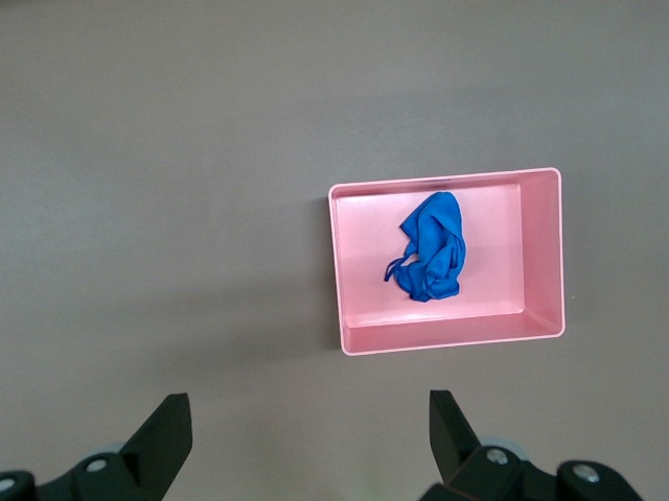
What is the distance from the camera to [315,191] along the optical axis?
64.2 cm

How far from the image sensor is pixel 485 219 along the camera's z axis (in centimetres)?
65.1

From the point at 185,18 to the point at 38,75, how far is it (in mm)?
244

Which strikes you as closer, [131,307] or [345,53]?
[345,53]

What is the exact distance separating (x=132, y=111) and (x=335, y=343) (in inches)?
19.27

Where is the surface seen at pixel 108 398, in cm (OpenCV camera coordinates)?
(-38.6, 24.7, 67.6)

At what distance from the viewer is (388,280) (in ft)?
2.165

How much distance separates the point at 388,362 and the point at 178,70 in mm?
573

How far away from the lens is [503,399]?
0.687 metres

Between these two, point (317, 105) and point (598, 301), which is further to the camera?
point (598, 301)

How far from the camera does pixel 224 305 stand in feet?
2.168

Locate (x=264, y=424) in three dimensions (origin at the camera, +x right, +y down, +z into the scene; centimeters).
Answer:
(-12.3, 29.3, 68.5)

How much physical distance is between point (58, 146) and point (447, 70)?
62.1cm

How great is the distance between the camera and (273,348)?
67.0 centimetres

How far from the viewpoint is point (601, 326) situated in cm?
67.4

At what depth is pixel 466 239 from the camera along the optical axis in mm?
654

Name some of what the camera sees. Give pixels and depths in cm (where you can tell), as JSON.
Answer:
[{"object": "pink bin", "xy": [345, 271]}, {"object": "rag", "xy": [431, 245], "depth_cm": 61.9}]
